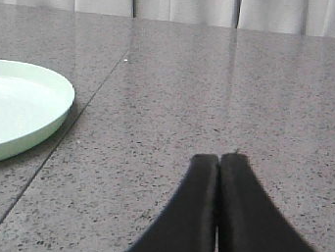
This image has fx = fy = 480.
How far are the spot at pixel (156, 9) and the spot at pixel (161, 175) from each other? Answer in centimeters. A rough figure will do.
Close to 46 cm.
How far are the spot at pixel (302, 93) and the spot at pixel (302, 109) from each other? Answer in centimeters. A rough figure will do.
Close to 5 cm.
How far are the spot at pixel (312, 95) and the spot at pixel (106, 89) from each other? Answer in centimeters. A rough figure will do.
Close to 22 cm.
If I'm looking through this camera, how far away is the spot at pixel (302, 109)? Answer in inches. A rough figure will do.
Approximately 19 in.
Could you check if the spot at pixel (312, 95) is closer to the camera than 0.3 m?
no
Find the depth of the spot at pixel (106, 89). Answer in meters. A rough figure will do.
0.51 m, roughly.
